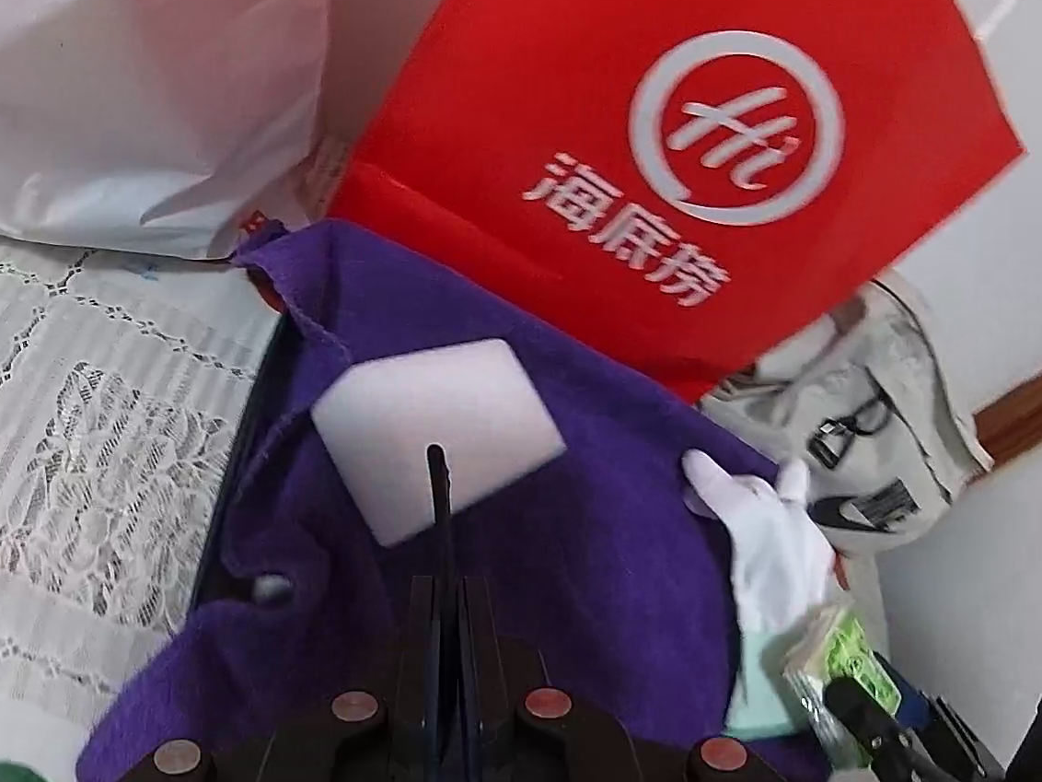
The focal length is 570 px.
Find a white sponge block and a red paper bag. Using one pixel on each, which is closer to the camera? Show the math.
White sponge block: pixel (470, 402), depth ≈ 19.3 cm
Red paper bag: pixel (700, 89), depth ≈ 15.5 cm
Compare the depths: 15.5 < 19.3
Closer to the camera: red paper bag
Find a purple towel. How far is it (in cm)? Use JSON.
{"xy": [598, 564], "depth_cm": 24.6}
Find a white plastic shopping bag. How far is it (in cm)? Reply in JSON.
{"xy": [118, 27], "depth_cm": 8.9}
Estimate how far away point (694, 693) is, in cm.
24.4
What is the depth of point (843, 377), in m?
0.29
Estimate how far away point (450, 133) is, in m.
0.19
